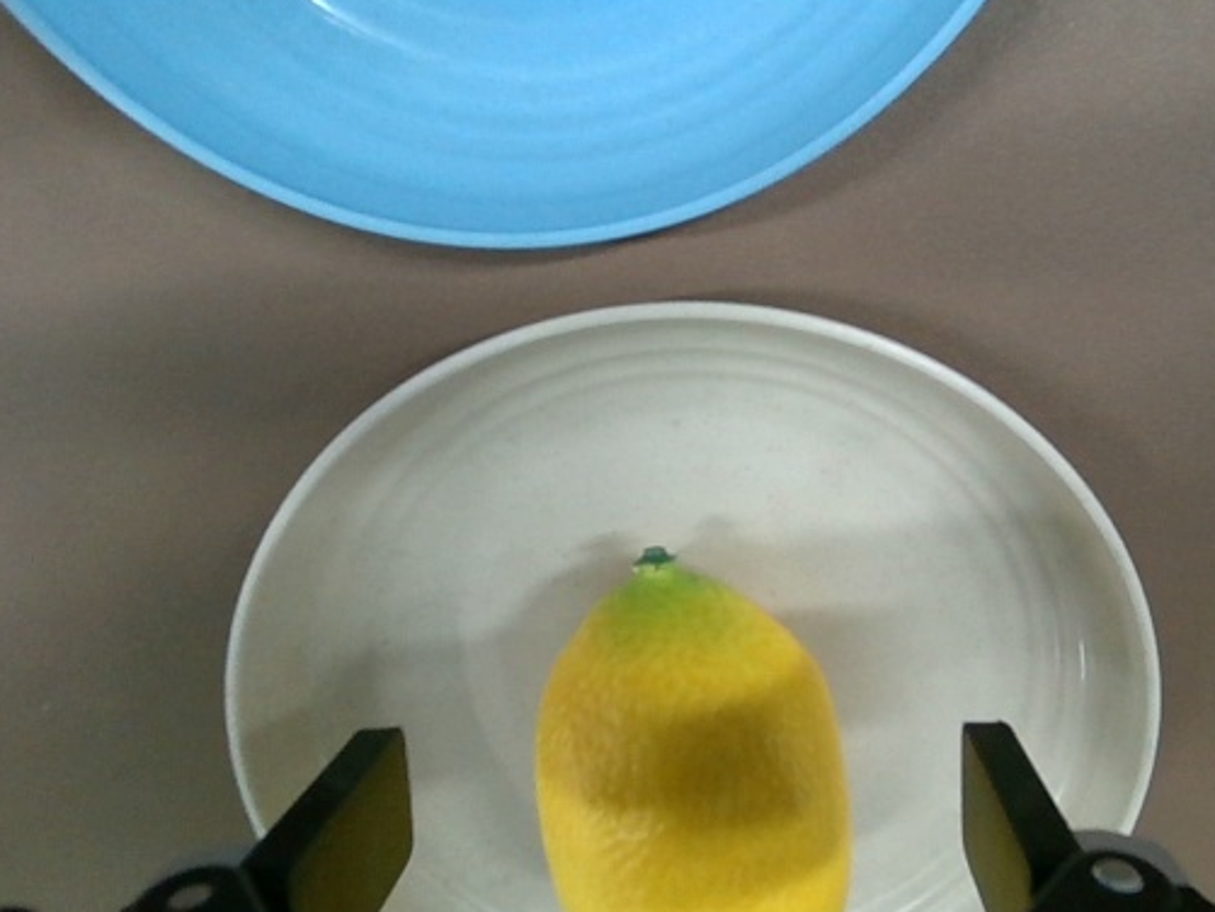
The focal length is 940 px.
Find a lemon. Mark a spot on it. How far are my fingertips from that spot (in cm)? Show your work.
Where the fingertips would meet: pixel (688, 738), depth ≈ 16.4 cm
Lemon: pixel (692, 770), depth ≈ 16.1 cm
Ahead = object depth - fingertip depth = 16.1 - 16.4 = -0.3 cm
Right of the fingertips ≈ 0.1 cm
Down from the fingertips ≈ 0.5 cm
Straight-line distance = √(ahead² + right² + down²) = √((-0.3)² + 0.1² + 0.5²) = 0.6 cm
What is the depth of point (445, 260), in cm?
17.8
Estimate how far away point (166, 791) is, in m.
0.215
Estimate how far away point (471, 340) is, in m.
0.183
